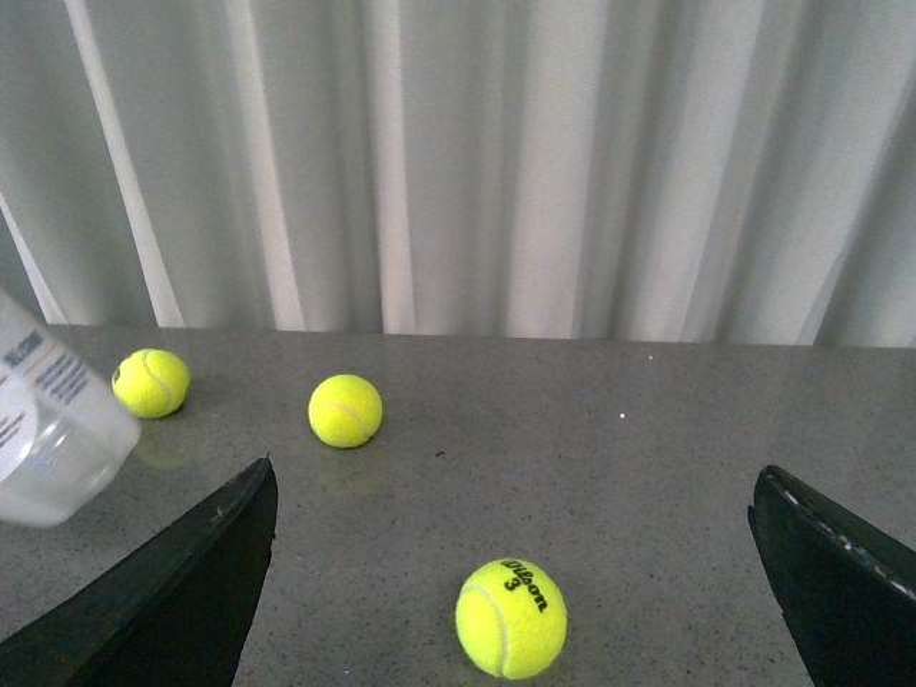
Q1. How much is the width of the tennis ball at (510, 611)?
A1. About 6.4 centimeters.

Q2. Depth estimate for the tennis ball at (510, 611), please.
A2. About 31.9 centimeters.

